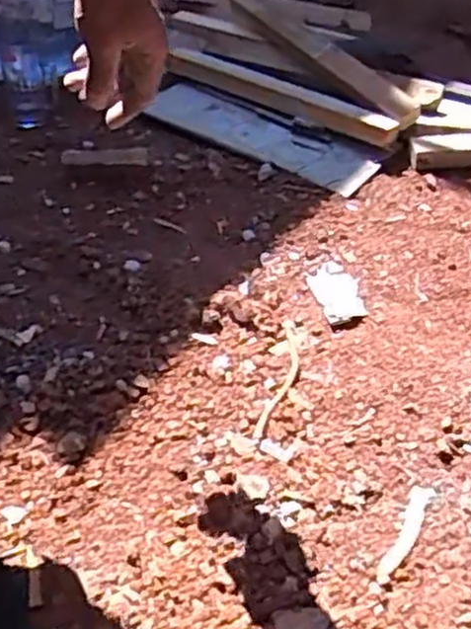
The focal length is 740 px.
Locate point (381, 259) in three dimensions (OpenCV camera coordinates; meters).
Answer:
(0.216, -0.082, 1.081)

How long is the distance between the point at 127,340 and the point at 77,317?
3.38 inches

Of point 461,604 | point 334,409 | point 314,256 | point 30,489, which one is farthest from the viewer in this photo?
point 314,256

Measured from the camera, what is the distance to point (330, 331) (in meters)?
0.97

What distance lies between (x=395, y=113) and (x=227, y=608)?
0.90 meters

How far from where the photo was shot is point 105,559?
74.9cm

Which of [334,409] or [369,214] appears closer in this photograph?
[334,409]

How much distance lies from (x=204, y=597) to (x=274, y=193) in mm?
679

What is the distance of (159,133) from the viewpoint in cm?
134.5

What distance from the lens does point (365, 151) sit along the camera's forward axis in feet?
4.22

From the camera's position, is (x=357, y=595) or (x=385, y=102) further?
(x=385, y=102)

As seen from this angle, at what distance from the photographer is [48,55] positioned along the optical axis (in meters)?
1.34

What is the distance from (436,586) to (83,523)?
0.36m

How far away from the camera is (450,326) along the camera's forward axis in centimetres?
98.1

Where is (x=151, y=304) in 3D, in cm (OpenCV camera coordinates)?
(-11.0, -1.4, 98.4)

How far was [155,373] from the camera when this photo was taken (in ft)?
3.02

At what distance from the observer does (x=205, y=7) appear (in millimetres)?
1487

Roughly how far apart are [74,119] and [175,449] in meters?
0.74

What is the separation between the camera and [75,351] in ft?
3.08

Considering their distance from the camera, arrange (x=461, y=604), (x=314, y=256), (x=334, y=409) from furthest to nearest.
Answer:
(x=314, y=256)
(x=334, y=409)
(x=461, y=604)

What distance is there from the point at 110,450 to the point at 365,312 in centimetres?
38.2

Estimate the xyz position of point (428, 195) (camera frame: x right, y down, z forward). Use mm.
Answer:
(325, -202, 1225)

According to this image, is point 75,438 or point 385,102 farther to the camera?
point 385,102
